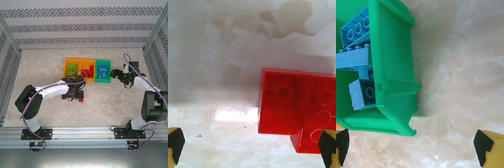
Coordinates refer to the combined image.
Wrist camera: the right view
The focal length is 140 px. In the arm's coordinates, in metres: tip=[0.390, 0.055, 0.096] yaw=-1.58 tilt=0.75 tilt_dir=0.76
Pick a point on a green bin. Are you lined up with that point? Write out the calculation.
Green bin: at (392, 70)
Going straight down, the gripper lands at: (449, 118)
Offset right in the picture ≈ -0.034 m
Offset up in the picture ≈ 0.053 m
Picture right, in the arm's axes = (cos(yaw), sin(yaw)) = (cos(-1.58), sin(-1.58)) = (-0.009, -1.000)
Picture up, in the arm's axes = (-sin(yaw), cos(yaw)) = (1.000, -0.009)
Move = offset right × picture right + offset up × picture up = -0.034 × (-0.009, -1.000) + 0.053 × (1.000, -0.009) = (0.053, 0.034) m
New position = tip + move = (0.390, 0.055) + (0.053, 0.034) = (0.443, 0.089) m
Distance to move = √(0.053² + 0.034²) = 0.063 m
Lined up (within 0.02 m)? 0.063 ≥ 0.02, so no
